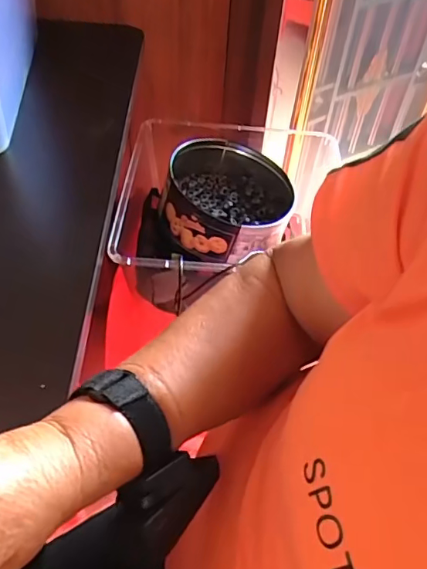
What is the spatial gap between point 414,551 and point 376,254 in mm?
122

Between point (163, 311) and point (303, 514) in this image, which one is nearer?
point (303, 514)

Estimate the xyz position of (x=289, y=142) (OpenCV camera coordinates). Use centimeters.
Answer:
(11.8, -22.1, 77.6)

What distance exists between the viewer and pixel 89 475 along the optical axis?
25.0cm

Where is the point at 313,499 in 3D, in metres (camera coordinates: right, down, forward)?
(0.040, 0.086, 0.205)

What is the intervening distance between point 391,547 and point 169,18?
744mm

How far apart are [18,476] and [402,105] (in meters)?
1.008

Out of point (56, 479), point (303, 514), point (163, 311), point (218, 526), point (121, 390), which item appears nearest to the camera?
point (303, 514)

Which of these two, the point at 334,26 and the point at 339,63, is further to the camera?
the point at 339,63

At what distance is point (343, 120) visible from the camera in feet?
3.096

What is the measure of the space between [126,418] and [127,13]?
65.5 cm

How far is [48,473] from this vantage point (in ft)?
0.773

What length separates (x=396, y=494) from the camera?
18.3 cm

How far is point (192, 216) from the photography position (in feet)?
2.142

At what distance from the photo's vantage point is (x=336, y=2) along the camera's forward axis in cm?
70.0

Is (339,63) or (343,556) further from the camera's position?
(339,63)

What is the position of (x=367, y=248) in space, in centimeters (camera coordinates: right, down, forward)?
(7.4, -1.7, 24.0)

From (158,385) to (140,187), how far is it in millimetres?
549

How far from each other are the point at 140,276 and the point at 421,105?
727 mm

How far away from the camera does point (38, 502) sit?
227mm

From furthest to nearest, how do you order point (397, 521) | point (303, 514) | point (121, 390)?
1. point (121, 390)
2. point (303, 514)
3. point (397, 521)

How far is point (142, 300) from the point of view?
700mm

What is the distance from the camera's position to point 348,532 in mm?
191
